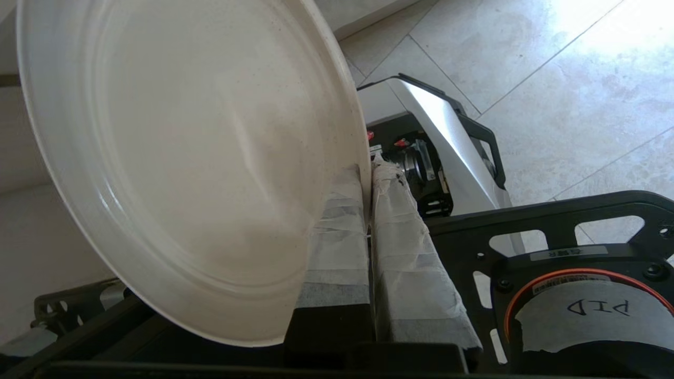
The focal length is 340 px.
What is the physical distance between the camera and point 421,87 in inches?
32.55

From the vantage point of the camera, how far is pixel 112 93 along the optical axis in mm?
192

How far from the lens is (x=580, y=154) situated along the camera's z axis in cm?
95.2

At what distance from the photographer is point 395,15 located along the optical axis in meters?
0.997

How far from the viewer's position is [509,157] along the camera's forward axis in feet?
3.359

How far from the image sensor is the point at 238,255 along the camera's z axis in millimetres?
215

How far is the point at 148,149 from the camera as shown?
0.679 ft

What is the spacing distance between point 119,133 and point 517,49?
101.3 centimetres

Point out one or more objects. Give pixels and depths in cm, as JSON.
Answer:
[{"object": "plate", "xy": [189, 158], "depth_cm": 21.0}]

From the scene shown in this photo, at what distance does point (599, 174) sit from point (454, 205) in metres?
0.448

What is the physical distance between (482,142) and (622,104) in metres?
0.401

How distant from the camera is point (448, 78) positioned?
1.010 meters

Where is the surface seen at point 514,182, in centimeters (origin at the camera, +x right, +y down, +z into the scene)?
(54.1, -2.3, 104.5)

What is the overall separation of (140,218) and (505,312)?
249mm

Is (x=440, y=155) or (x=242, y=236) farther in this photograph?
(x=440, y=155)

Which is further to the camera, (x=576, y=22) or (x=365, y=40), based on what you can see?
(x=365, y=40)

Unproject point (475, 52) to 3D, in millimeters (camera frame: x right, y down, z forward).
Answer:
(388, -394, 959)
